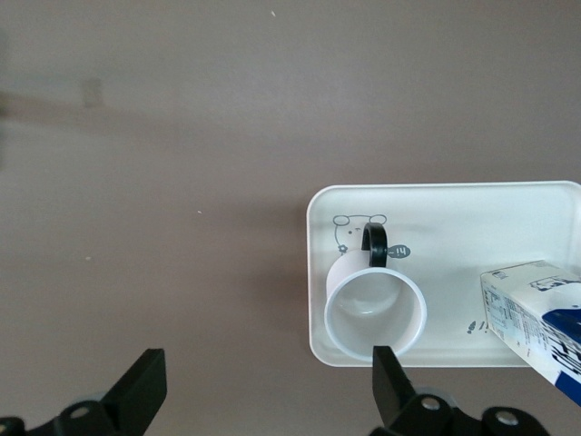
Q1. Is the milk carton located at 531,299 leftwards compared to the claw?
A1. no

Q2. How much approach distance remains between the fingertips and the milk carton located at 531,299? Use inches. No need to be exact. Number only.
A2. 6

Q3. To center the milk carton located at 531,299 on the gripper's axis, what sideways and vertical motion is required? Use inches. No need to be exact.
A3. right: 9 / down: 1

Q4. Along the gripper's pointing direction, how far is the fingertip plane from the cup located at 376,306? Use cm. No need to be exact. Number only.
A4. 25

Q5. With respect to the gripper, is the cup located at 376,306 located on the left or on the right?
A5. right

